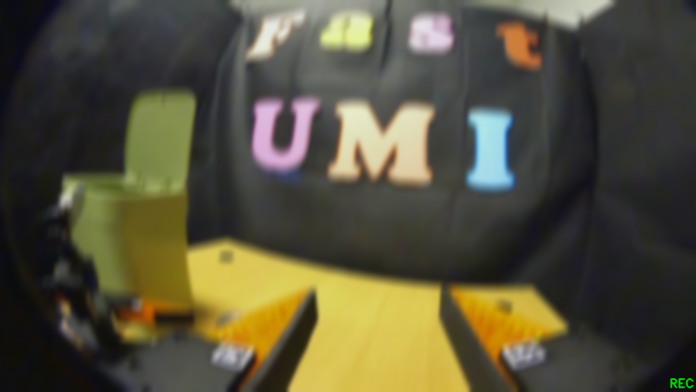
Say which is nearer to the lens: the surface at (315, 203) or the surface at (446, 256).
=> the surface at (446, 256)
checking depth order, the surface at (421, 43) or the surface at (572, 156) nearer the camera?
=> the surface at (572, 156)
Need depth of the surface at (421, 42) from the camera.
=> 816 millimeters
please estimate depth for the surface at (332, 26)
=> 932 millimeters
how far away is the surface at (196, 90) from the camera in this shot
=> 982 millimeters
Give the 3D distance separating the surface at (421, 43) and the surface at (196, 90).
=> 1031 millimeters
